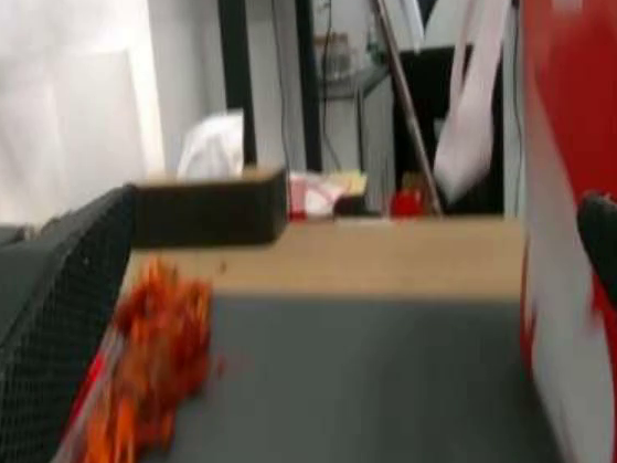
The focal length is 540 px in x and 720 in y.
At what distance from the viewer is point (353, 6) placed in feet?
9.16

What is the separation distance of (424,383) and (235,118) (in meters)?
0.47

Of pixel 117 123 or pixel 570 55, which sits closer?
pixel 570 55

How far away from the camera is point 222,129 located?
2.668 feet

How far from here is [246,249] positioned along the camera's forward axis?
0.79 metres

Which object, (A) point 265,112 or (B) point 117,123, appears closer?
(B) point 117,123

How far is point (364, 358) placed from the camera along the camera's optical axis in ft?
1.63

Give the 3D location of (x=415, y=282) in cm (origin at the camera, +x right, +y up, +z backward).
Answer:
(12.4, -4.4, -62.9)

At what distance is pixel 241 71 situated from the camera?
39.10 inches

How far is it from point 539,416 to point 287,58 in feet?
3.51

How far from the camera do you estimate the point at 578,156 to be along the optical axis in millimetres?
247

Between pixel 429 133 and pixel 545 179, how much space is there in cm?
264.3

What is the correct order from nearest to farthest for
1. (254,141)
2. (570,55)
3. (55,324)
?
(55,324) → (570,55) → (254,141)

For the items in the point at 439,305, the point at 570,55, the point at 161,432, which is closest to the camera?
the point at 570,55

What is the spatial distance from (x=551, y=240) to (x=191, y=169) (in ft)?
2.05

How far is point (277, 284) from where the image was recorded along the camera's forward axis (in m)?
0.66

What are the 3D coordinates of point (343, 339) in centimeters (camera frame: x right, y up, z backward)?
(3.5, -7.9, -53.3)

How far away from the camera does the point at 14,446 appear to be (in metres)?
0.08

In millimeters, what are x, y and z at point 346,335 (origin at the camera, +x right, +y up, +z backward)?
(37, -76, -536)

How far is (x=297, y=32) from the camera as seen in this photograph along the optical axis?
1429 mm

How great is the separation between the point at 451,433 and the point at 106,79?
2.266 ft

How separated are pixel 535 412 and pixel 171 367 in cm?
29.6

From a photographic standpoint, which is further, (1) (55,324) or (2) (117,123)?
(2) (117,123)
